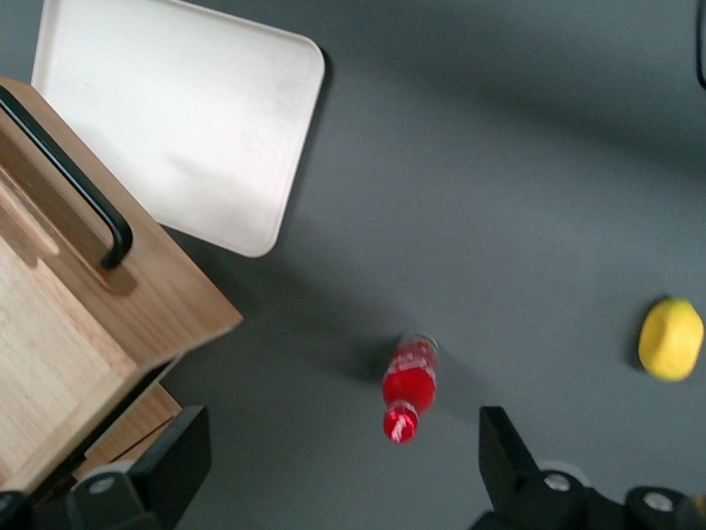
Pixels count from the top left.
Q1. please estimate depth for the point at (322, 507)
No need to be exact. Use a full sentence.
A1. The camera sees the point at (322, 507) at a depth of 624 mm.

Q2. How far into the scene is the point at (262, 321), counting from the camera? No need to be exact. Use a full sentence.
A2. The z-distance from the camera to the point at (262, 321) is 602 mm.

Q3. What is the depth value of the point at (358, 336)? No need to be exact. Use a full sentence.
A3. Measured from the camera, the point at (358, 336) is 577 mm away.

Q4. How far is the point at (130, 41) from where the picture was taken? No need to be exact. Use a full sentence.
A4. The camera sees the point at (130, 41) at a depth of 584 mm.

